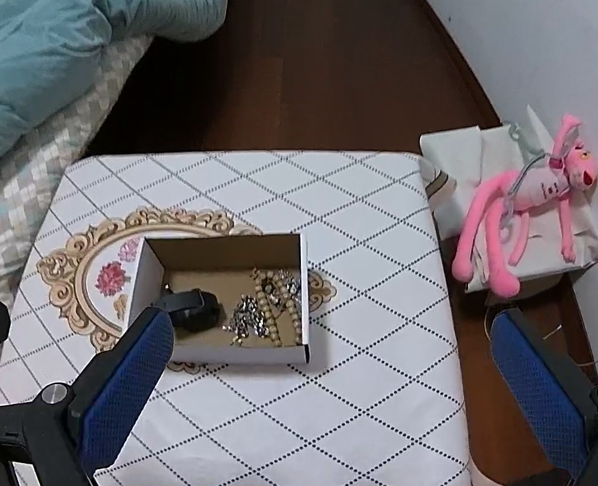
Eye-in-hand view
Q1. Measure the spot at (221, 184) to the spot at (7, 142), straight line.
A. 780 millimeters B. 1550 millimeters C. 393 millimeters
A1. C

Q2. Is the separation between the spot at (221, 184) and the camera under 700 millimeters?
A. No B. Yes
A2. B

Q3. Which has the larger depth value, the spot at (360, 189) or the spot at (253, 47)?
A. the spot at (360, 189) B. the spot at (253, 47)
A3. B

